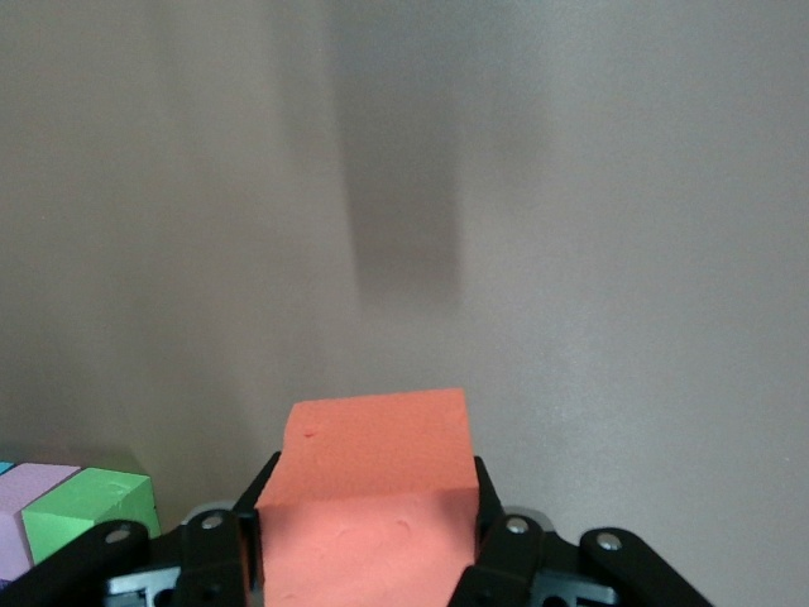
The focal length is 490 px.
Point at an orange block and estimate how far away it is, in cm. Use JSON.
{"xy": [367, 506], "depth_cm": 12.2}
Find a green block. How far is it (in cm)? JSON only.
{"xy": [99, 496], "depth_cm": 36.9}
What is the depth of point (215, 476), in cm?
38.0
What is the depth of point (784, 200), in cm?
25.2
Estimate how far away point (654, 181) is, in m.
0.26
